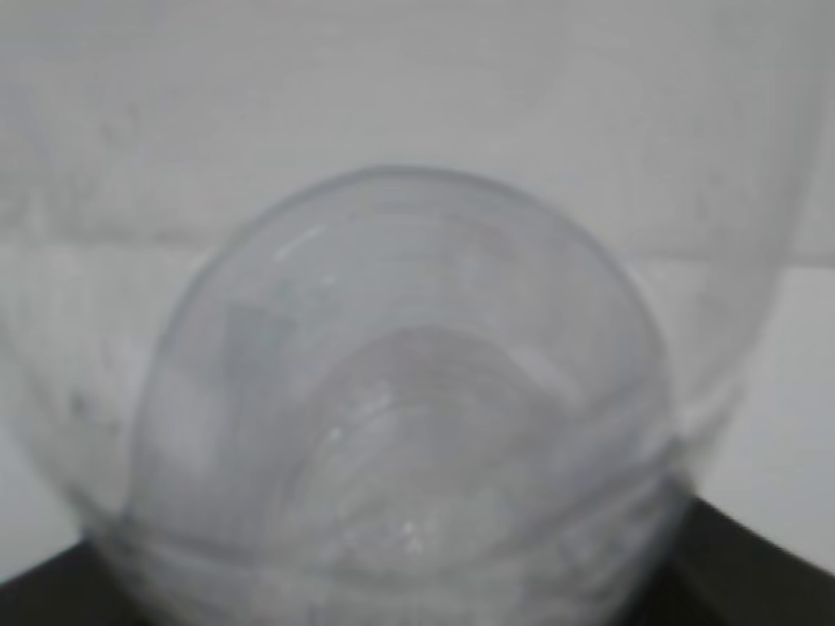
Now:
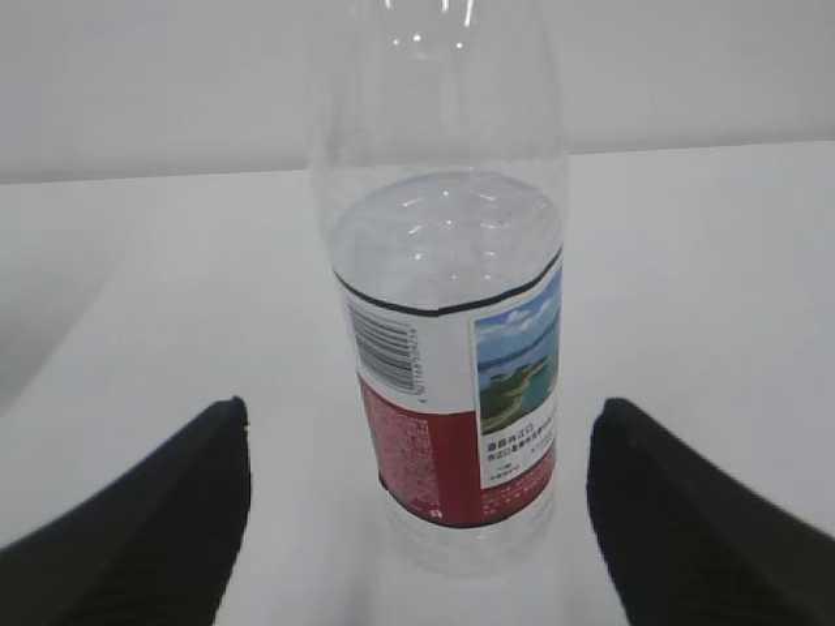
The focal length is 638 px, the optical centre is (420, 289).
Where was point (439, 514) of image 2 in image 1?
out of view
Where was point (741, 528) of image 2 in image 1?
on the gripper
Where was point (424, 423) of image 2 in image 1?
out of view
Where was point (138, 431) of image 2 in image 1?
out of view
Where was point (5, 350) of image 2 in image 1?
out of view
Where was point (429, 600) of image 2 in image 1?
out of view
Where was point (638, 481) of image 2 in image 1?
on the gripper
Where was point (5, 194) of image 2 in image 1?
out of view
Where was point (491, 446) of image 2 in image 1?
out of view
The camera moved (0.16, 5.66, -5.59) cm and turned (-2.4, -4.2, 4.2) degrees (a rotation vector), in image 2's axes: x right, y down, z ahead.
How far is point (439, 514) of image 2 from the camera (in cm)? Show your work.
In image 1: out of view, so can't triangulate
Depth by eye ~ 20.0 cm
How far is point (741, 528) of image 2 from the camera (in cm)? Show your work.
In image 1: it moves with the camera, so can't triangulate
Depth by eye ~ 7.6 cm
